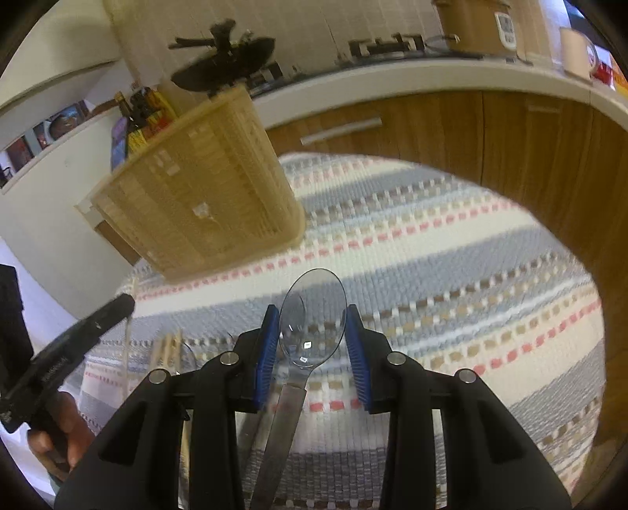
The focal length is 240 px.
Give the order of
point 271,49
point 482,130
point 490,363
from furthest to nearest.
1. point 271,49
2. point 482,130
3. point 490,363

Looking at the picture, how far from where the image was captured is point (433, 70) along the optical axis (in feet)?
0.875

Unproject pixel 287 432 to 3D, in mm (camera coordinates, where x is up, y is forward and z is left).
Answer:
(-102, 111, 15)

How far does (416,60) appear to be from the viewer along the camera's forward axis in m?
0.305

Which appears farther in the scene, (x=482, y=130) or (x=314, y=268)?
(x=482, y=130)

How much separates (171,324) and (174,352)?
3.5 centimetres

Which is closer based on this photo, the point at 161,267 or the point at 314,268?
the point at 314,268

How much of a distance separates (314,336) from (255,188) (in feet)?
0.382

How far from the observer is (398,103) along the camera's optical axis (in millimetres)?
328

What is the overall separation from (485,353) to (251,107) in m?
0.236

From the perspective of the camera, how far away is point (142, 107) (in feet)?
1.903

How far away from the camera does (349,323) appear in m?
0.107

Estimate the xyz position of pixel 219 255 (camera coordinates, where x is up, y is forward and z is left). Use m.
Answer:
(0.000, 0.222, 0.091)

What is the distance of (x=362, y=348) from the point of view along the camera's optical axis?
8.6cm

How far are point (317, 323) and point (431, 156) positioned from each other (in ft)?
1.361

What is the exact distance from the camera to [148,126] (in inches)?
23.91

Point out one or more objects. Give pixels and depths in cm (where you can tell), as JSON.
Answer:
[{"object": "clear plastic spoon", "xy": [312, 318]}, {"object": "basket", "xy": [200, 204], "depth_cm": 17.8}]

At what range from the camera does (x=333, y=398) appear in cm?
12.9
